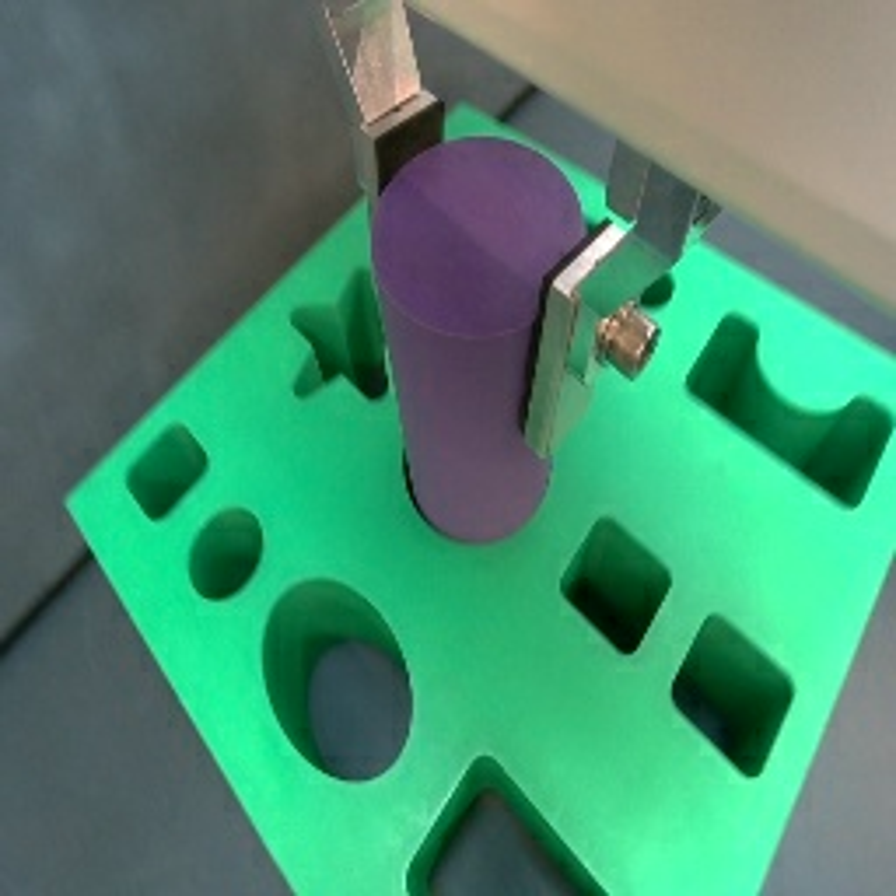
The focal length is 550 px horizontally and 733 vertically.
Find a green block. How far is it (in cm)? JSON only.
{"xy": [649, 673], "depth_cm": 15.6}
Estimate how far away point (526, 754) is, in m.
0.151
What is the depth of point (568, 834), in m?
0.142
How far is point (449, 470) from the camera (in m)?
0.146
